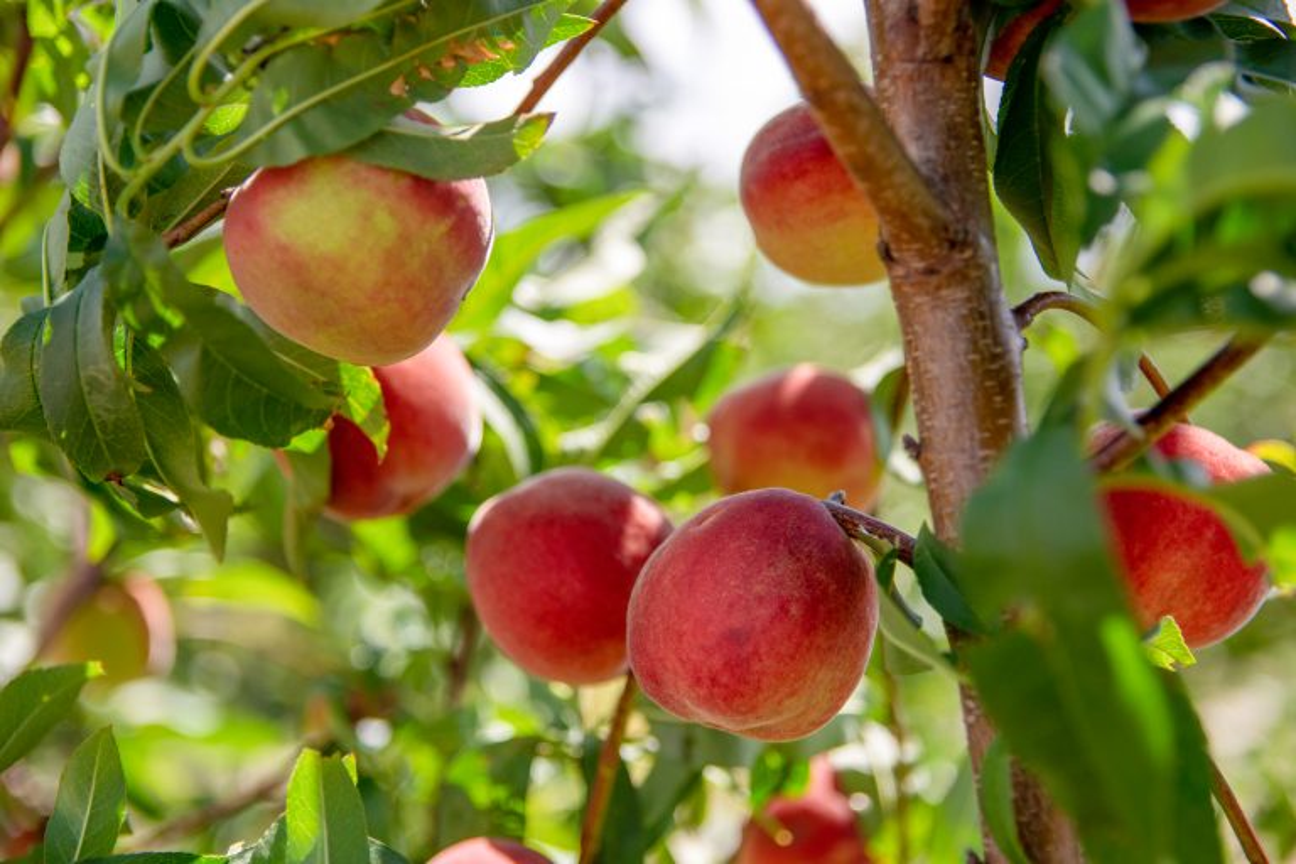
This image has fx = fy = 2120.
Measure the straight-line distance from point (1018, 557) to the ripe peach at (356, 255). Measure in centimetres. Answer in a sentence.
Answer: The estimated distance from the ripe peach at (356, 255) to point (1018, 557) is 26.0 cm.
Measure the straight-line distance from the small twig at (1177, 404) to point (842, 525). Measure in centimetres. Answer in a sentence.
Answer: The estimated distance from point (842, 525) to the small twig at (1177, 404) is 14.5 cm.
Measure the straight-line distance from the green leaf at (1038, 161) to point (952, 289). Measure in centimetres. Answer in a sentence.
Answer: The estimated distance from point (952, 289) to the green leaf at (1038, 161) is 7.3 cm.
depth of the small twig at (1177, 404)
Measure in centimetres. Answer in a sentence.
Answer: The distance between the lens and the small twig at (1177, 404) is 54.4 cm.
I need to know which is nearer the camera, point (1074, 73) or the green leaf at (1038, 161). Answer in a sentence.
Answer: Between point (1074, 73) and the green leaf at (1038, 161), the one closer to the camera is point (1074, 73).
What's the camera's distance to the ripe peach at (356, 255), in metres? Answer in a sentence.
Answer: The ripe peach at (356, 255) has a depth from the camera of 0.632 m.
